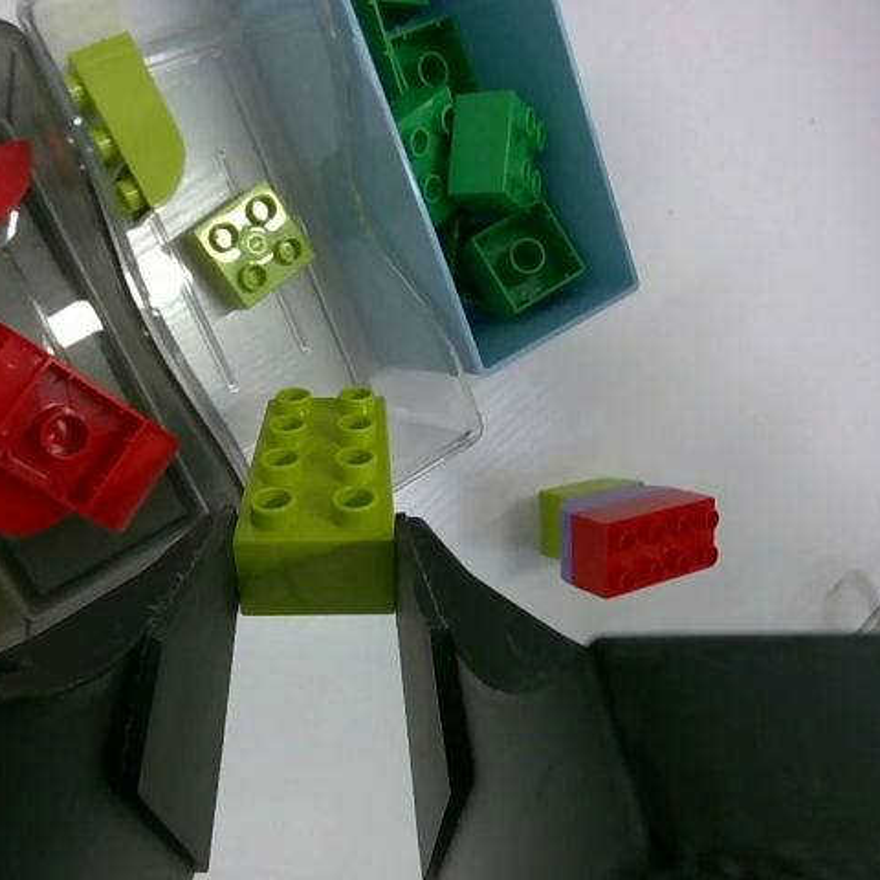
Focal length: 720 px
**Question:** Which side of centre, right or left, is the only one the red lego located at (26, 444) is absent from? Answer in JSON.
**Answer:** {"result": "right"}

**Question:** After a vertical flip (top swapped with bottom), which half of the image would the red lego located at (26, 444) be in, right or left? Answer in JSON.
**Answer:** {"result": "left"}

